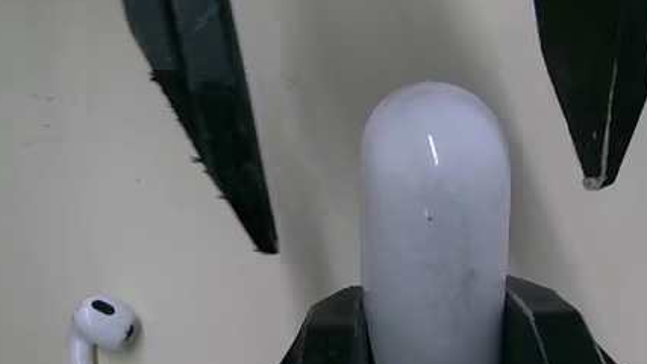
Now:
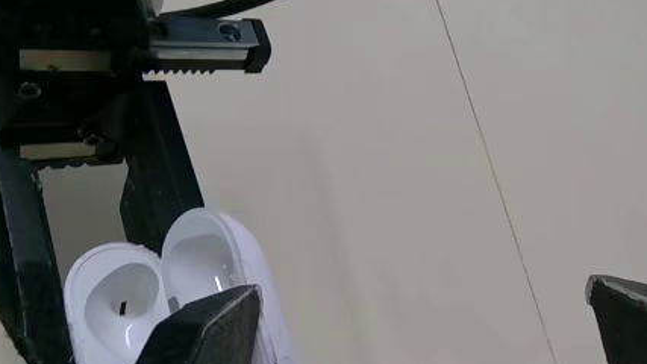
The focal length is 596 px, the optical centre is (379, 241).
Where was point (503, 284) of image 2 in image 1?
out of view
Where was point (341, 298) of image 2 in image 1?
hidden
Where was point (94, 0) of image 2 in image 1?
out of view
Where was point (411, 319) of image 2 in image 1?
out of view
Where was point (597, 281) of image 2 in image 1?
on the gripper
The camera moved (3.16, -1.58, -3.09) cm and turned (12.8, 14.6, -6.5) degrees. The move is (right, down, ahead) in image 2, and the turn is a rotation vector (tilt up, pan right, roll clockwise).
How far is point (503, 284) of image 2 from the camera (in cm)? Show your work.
Match in image 1: out of view, so can't triangulate
Depth ≈ 32.8 cm
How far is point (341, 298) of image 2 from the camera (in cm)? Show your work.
Match in image 1: hidden, so can't triangulate
Depth ≈ 27.7 cm
